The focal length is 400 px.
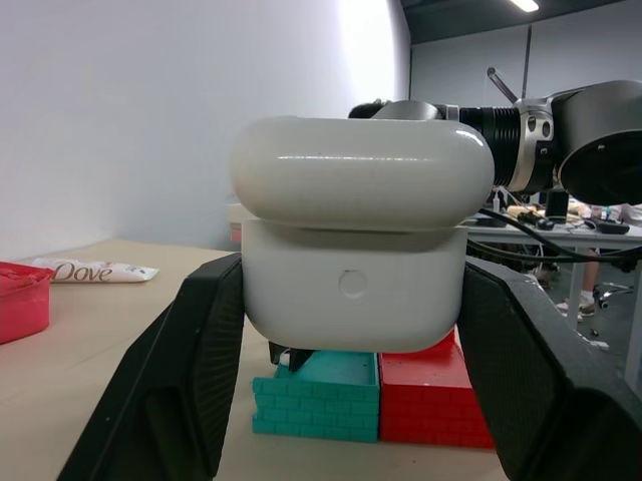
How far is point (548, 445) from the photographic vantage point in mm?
64

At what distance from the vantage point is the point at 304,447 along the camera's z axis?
0.741 ft

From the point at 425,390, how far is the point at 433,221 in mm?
171

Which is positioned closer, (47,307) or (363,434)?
(363,434)

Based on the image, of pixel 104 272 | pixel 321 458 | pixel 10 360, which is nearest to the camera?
pixel 321 458

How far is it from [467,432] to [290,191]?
8.17 inches

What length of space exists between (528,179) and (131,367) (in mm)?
284

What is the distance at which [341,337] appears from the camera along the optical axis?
0.284 feet

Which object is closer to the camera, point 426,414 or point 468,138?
point 468,138

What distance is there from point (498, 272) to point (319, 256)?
0.123 feet

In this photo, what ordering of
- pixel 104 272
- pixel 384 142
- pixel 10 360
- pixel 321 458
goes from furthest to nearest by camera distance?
1. pixel 104 272
2. pixel 10 360
3. pixel 321 458
4. pixel 384 142

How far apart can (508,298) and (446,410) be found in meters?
0.174

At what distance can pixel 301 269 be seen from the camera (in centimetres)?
8.5

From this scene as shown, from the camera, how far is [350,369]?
289 millimetres

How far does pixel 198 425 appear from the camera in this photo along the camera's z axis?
0.213ft

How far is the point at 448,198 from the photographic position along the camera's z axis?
0.072 m

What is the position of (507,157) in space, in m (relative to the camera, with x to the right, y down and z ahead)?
(0.131, -0.061, 0.271)

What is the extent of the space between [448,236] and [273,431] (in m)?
0.197

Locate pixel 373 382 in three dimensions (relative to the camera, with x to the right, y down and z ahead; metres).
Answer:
(0.035, 0.088, 0.248)

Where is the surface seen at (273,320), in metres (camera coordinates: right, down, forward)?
(-0.010, 0.017, 0.088)

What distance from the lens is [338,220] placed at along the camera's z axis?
3.03 inches

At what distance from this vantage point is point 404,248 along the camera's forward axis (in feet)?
0.272

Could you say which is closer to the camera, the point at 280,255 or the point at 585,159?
the point at 280,255
